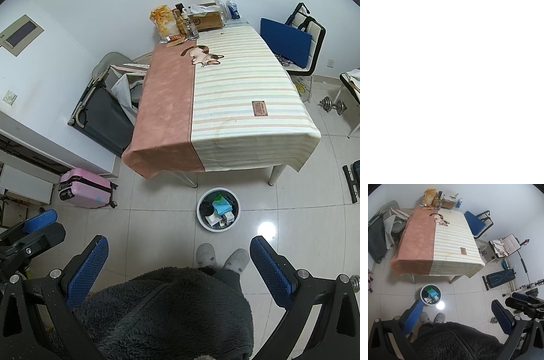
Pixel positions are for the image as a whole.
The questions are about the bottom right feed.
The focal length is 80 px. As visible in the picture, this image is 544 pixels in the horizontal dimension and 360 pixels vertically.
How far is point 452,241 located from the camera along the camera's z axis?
0.679 meters

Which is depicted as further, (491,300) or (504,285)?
(504,285)

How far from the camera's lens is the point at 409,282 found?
1.043 metres

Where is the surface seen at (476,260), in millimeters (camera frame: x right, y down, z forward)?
(177, -97, 694)

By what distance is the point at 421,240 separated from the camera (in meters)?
0.572

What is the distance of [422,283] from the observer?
1.111m

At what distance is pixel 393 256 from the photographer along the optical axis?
3.533ft

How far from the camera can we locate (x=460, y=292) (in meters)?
1.289

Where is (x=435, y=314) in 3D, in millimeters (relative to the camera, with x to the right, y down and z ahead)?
(-284, 577, 1006)

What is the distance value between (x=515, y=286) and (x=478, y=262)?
1.875 metres

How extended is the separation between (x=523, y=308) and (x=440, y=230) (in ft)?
2.575

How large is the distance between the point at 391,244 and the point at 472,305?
174.0 centimetres

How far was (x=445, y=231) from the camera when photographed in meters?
0.705

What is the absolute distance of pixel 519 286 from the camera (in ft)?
5.590

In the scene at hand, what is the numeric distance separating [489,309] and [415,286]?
4.361ft

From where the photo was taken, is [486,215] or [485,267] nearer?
[486,215]

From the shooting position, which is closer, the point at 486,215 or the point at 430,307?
the point at 430,307
